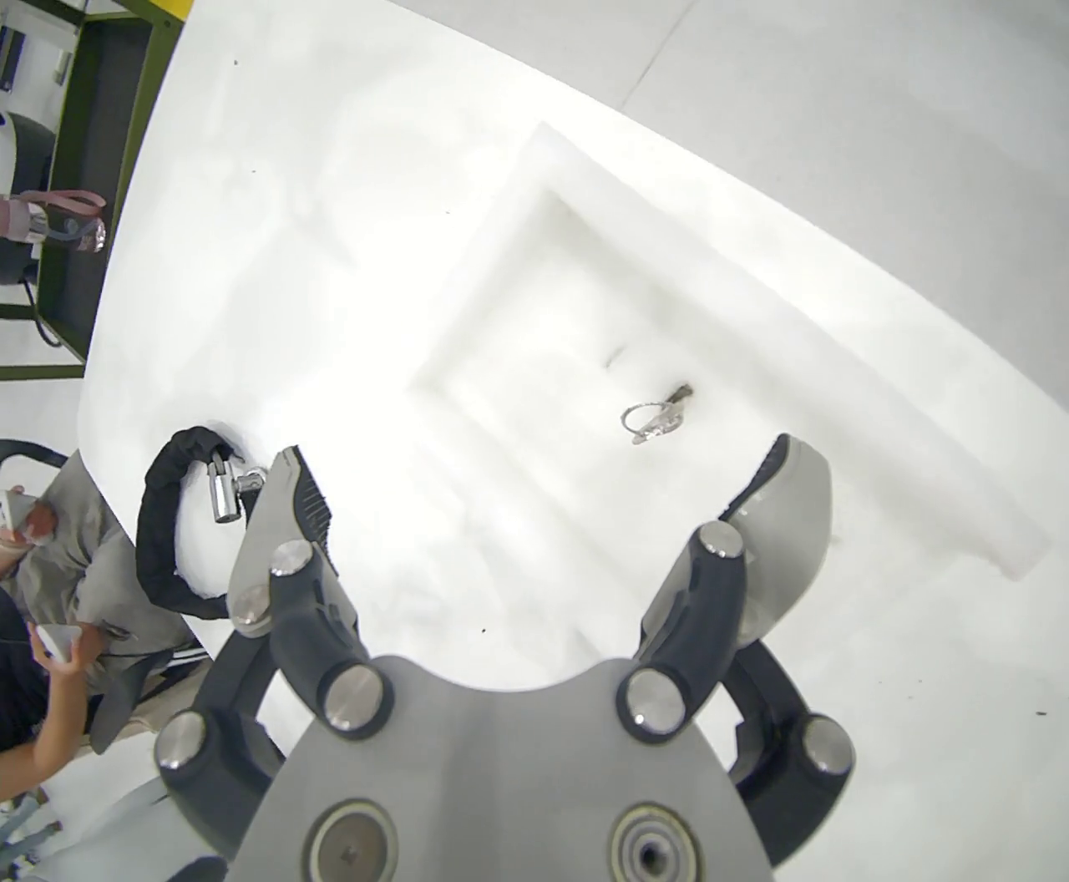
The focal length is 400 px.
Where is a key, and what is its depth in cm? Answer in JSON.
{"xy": [655, 415], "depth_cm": 19.3}
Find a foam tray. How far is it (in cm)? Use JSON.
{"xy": [768, 329], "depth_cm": 16.2}
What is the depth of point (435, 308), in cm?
21.6
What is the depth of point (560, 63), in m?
0.73
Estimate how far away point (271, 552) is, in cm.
8.7
